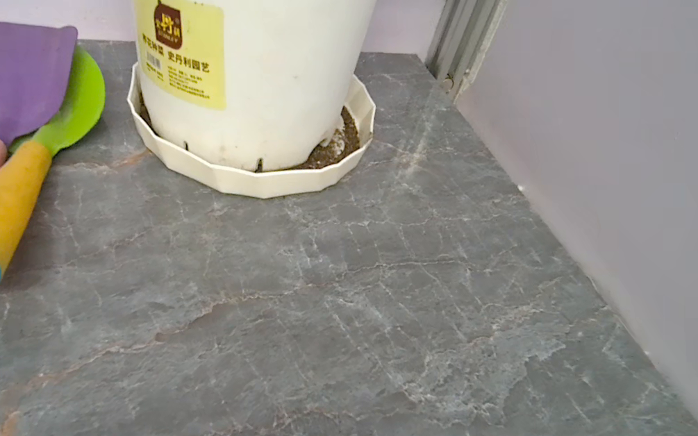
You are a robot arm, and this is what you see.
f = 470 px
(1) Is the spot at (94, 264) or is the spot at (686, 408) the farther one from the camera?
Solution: That would be the spot at (686, 408).
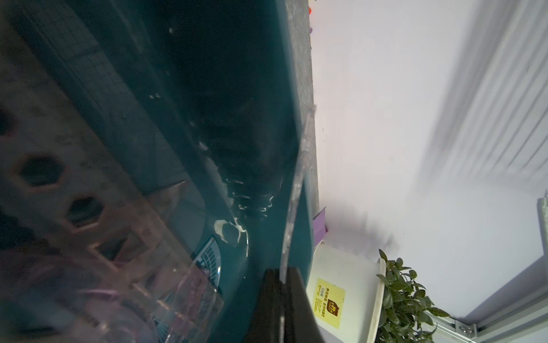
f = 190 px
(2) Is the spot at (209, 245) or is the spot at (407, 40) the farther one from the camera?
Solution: That would be the spot at (407, 40).
